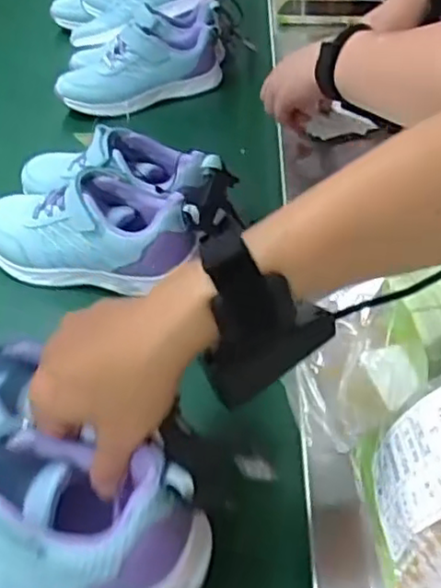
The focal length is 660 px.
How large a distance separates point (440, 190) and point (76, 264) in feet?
1.15

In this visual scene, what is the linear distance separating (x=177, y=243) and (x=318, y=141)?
24.1cm

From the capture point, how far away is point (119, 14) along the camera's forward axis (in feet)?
3.12

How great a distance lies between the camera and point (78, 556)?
0.32 meters

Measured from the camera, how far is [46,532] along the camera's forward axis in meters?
0.32

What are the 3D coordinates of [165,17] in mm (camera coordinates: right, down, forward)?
(-78, -392, 917)

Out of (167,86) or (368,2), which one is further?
(368,2)

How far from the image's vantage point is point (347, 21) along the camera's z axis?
3.077ft

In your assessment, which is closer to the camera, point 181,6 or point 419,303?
point 419,303

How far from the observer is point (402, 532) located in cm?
29.3

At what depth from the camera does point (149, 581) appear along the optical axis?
1.075ft

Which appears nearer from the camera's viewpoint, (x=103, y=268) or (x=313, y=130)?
(x=103, y=268)

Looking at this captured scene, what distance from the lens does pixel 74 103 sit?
829 millimetres

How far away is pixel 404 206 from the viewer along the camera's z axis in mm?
282

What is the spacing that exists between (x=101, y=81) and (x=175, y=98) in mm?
97

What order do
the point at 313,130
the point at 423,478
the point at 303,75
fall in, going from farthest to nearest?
1. the point at 313,130
2. the point at 303,75
3. the point at 423,478

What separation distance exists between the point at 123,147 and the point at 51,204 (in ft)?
0.33

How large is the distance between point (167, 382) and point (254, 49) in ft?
2.32

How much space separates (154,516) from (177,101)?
0.65 metres

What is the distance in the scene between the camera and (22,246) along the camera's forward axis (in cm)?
57.1

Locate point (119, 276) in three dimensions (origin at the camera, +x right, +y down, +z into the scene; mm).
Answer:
(-85, -15, 548)

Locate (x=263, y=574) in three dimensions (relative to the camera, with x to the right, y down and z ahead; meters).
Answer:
(0.024, 0.154, 0.370)

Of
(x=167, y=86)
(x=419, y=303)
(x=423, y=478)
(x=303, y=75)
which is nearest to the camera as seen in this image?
(x=423, y=478)
